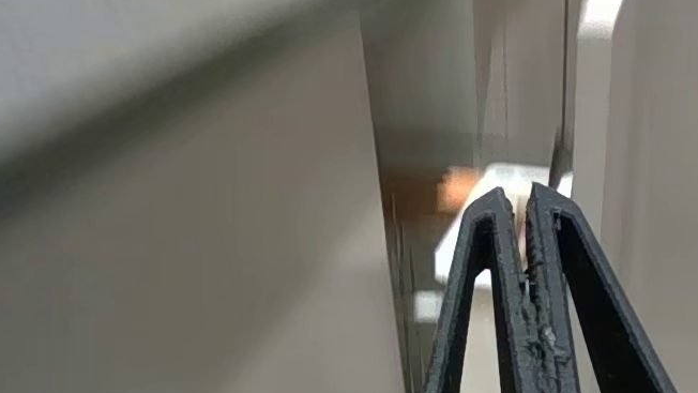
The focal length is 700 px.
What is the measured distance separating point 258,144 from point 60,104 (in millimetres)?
136

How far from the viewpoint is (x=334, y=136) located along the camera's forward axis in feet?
1.322

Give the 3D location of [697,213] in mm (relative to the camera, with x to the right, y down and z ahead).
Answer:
(400, 19, 754)

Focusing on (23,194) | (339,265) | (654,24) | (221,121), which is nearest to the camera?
(23,194)

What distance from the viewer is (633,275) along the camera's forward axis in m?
0.808

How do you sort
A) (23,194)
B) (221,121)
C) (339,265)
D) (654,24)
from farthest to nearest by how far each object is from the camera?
(654,24)
(339,265)
(221,121)
(23,194)

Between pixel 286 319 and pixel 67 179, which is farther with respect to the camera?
pixel 286 319

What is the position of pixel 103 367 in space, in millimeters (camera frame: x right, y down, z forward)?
(-83, 59, 250)

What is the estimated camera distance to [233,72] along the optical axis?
30.7cm

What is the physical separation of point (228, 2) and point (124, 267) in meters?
0.099

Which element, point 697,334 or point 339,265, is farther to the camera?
point 697,334

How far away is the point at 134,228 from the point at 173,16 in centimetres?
7.5

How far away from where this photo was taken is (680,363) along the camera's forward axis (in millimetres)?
858

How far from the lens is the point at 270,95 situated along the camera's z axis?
0.335m

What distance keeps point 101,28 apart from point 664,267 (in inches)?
30.02

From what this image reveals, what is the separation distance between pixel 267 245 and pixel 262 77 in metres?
0.079

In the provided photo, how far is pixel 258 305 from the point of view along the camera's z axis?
338 millimetres

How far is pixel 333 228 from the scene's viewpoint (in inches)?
16.19

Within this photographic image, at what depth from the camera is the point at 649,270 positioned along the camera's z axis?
81.5cm

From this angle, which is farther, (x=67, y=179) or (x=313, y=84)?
(x=313, y=84)

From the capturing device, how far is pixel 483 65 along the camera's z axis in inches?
28.68

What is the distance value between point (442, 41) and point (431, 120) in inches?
3.52

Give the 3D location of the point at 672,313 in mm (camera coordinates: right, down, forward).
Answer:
(410, 148, 829)
